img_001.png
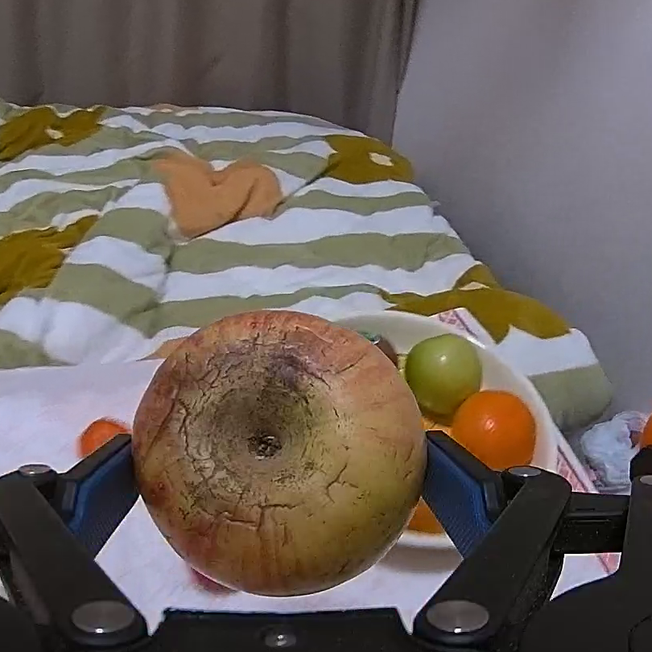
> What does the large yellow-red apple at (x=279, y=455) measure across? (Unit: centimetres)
6.4 centimeters.
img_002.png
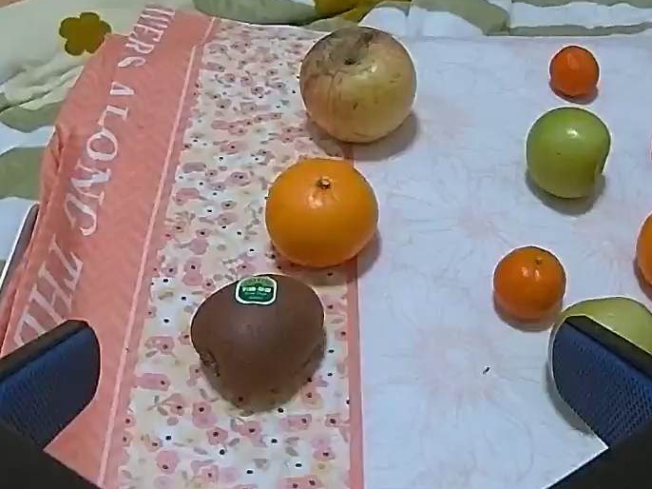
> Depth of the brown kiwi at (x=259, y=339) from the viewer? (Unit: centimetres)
30.4 centimeters.
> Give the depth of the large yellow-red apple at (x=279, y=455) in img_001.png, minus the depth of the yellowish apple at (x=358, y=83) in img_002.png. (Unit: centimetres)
-29.1 centimeters.
